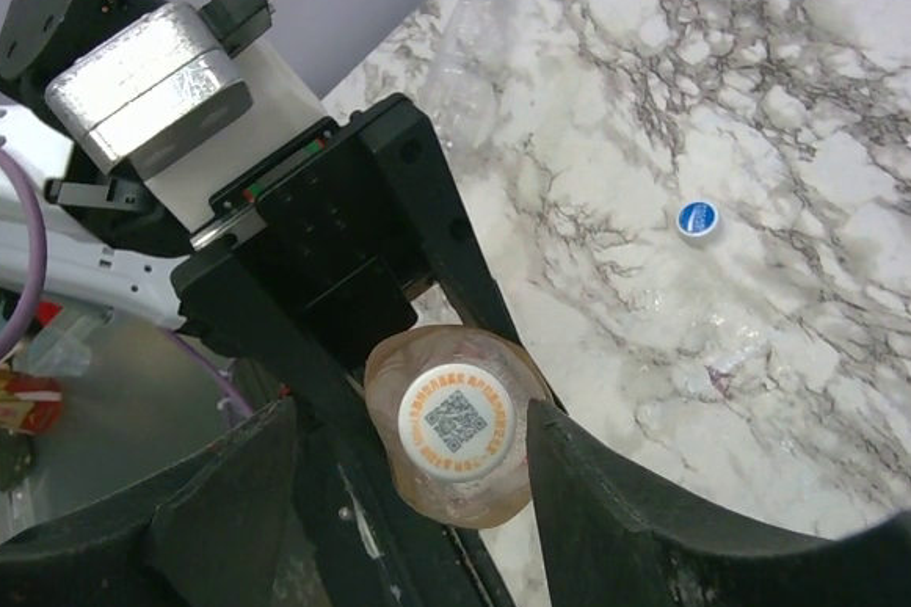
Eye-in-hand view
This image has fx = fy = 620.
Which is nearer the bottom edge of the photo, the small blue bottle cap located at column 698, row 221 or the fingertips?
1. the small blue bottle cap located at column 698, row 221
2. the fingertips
2
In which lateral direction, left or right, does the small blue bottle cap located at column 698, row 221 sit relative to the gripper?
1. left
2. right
2
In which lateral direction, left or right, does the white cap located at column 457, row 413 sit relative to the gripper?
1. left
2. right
2
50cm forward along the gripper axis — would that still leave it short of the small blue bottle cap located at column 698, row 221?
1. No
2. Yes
1
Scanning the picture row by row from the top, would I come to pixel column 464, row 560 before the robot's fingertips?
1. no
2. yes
1
